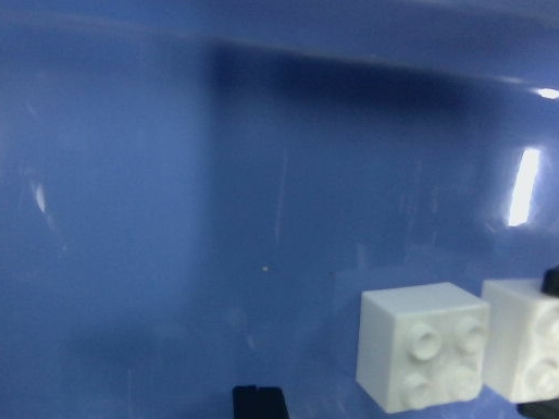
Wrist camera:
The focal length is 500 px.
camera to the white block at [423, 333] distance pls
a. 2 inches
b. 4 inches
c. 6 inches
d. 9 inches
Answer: c
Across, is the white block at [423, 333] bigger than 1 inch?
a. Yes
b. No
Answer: a
